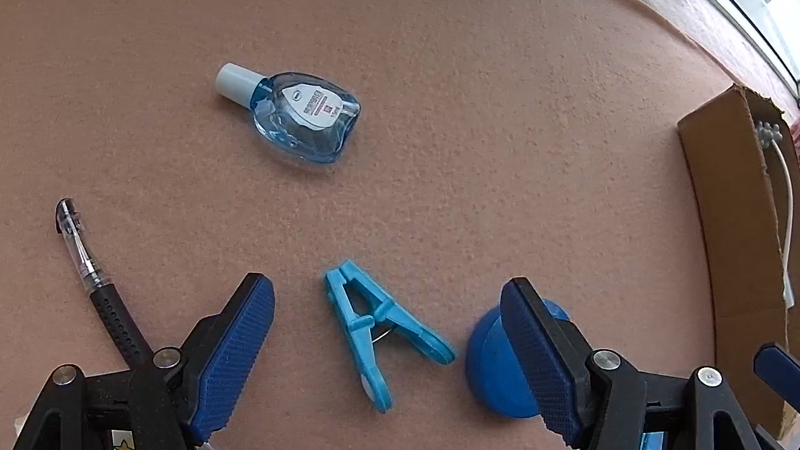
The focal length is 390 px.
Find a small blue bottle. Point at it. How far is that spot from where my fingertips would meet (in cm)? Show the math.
Where the fingertips would meet: at (387, 275), depth ≈ 13.1 cm
Small blue bottle: at (304, 113), depth ≈ 13.0 cm
Ahead = object depth − fingertip depth = 13.0 − 13.1 = -0.1 cm
Right of the fingertips ≈ -2.9 cm
Down from the fingertips ≈ -5.6 cm
Total distance = √(ahead² + right² + down²) = √((-0.1)² + (-2.9)² + (-5.6)²) = 6.3 cm
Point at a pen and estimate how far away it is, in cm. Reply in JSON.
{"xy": [104, 295], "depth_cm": 9.6}
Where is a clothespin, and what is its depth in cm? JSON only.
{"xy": [346, 278], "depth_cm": 12.3}
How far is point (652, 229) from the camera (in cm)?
18.9
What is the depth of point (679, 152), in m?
0.224
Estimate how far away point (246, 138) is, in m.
0.138
